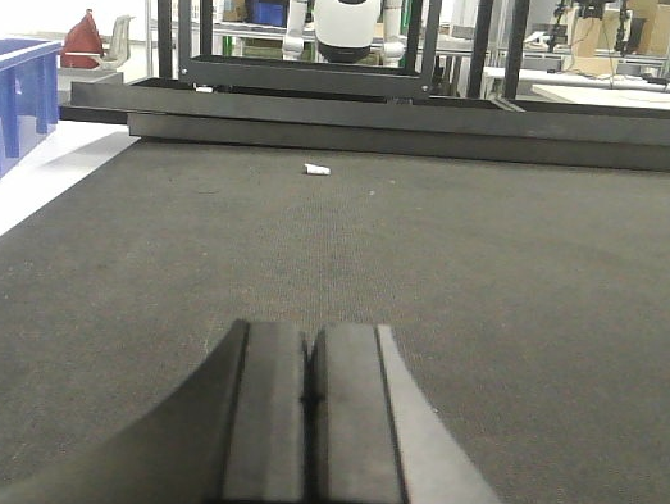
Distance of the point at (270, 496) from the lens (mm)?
71 mm

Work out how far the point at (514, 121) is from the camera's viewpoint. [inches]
38.1 in

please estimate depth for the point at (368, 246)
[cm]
60.3 cm

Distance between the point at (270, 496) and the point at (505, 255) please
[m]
0.567 m

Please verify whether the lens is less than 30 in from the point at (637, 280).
yes

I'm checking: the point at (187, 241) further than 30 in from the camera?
no

